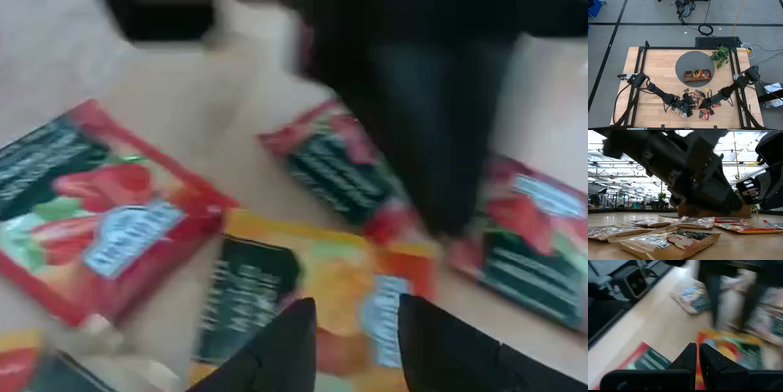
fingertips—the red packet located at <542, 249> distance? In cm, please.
9.7

